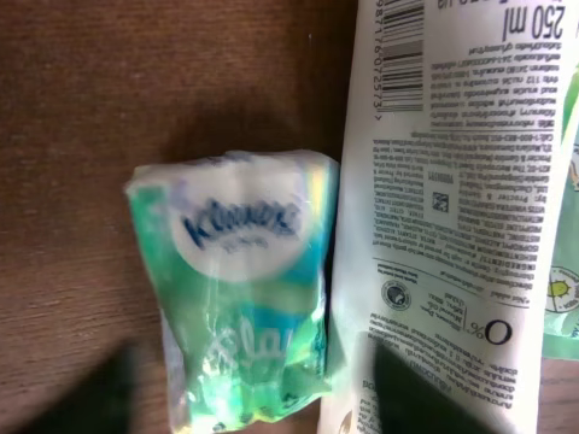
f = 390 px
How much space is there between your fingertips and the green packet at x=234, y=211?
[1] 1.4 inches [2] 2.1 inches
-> 1
